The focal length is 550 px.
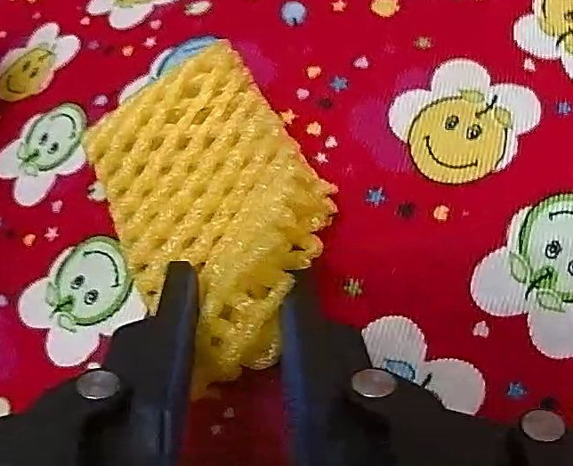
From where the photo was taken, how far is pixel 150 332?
95 mm

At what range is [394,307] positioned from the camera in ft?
0.405

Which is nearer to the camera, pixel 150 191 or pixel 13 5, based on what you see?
pixel 150 191

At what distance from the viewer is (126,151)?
5.46 inches

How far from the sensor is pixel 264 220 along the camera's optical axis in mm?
117

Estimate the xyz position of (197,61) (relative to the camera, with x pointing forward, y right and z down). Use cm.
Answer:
(13.9, -2.4, -4.5)

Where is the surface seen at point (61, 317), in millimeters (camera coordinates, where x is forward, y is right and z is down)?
(146, -63, 26)

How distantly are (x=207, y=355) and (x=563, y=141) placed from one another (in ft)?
0.329

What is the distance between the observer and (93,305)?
145mm

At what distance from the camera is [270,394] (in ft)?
0.406

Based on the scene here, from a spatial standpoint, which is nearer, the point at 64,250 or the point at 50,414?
the point at 50,414

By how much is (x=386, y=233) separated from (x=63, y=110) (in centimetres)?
11.8

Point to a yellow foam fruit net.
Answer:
[204,168]

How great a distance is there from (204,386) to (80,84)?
0.383ft

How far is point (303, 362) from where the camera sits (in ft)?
0.298

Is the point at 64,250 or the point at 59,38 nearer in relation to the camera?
the point at 64,250

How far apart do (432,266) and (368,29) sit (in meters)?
0.076

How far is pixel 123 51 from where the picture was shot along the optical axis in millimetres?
180
